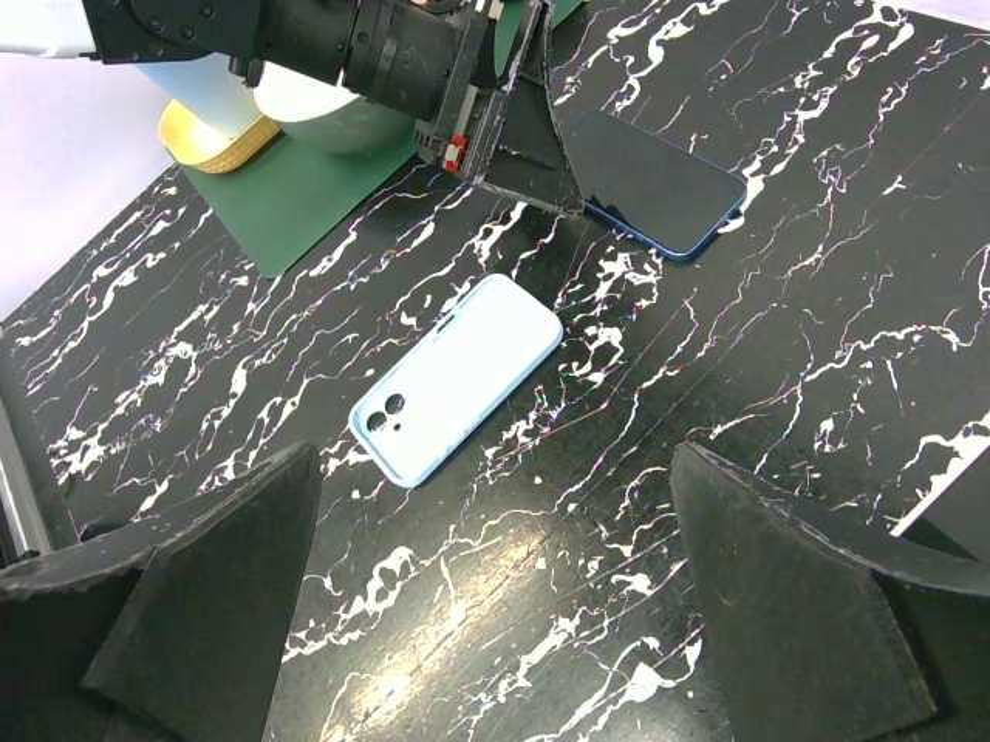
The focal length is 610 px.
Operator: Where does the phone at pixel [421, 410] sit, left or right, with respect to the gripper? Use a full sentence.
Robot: The phone at pixel [421, 410] is positioned to the gripper's left.
